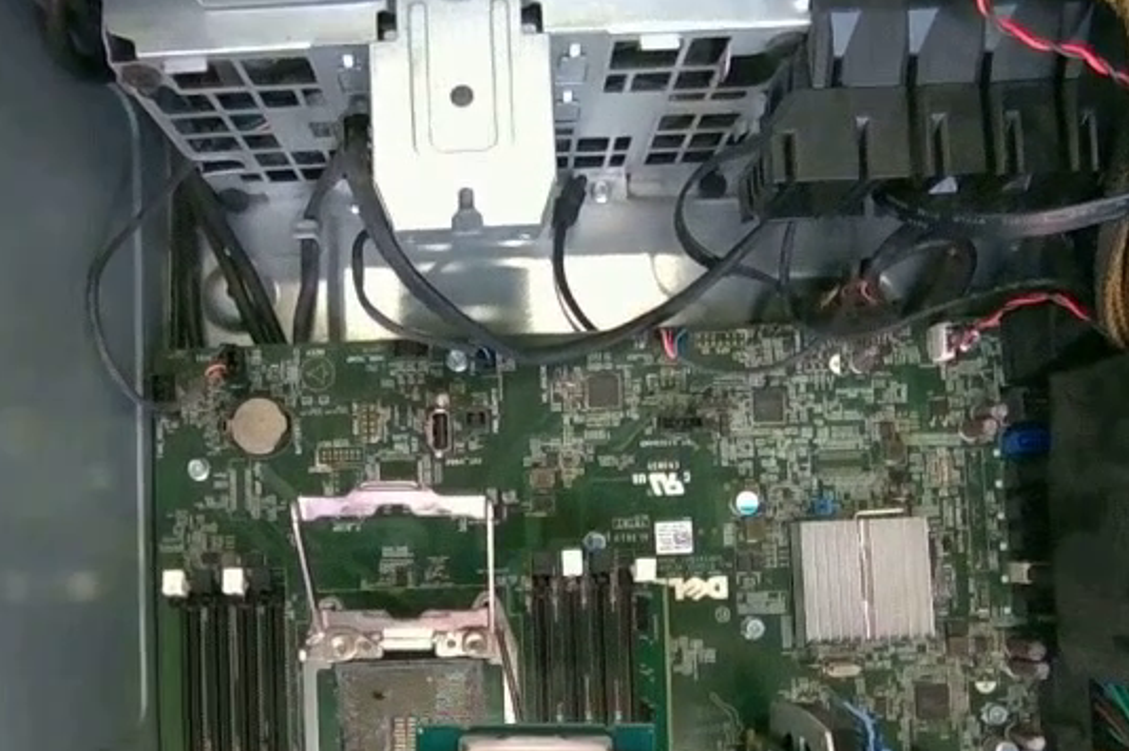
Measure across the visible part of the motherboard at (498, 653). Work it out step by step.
Actual span ≈ 30.5 cm
Opposite edges: (159, 653), (1041, 653)
Span in pixels = 1041 - 159 = 882 px
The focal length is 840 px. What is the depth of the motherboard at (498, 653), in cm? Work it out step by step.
Distance = focal length × actual span / span in pixels = 840 × 30.5 / 882 = 29.0 cm
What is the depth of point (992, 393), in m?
0.30
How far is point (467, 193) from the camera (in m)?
0.22
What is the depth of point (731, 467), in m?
0.30
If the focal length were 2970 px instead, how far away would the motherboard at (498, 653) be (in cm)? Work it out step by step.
Distance = focal length × actual span / span in pixels = 2970 × 30.5 / 882 = 102.7 cm
